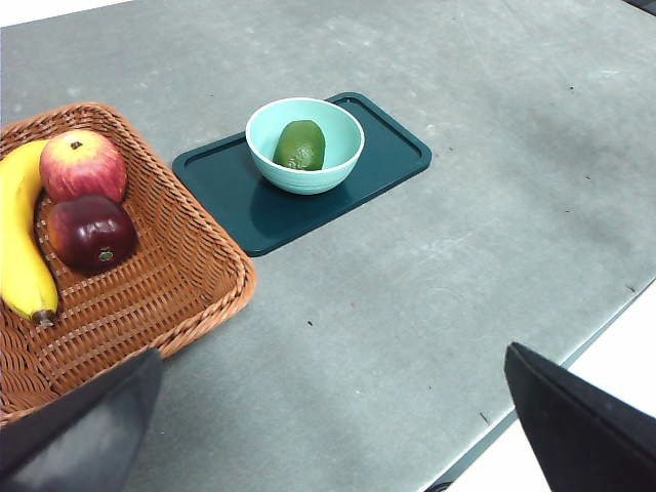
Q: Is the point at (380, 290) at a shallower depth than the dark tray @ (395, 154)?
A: Yes.
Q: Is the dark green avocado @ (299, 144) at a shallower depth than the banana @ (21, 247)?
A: No.
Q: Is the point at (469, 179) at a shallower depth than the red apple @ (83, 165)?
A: No.
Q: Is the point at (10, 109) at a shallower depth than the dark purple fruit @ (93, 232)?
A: No.
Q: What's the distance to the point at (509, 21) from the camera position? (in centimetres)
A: 79.1 centimetres.
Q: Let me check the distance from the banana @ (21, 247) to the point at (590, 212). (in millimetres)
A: 553 millimetres.
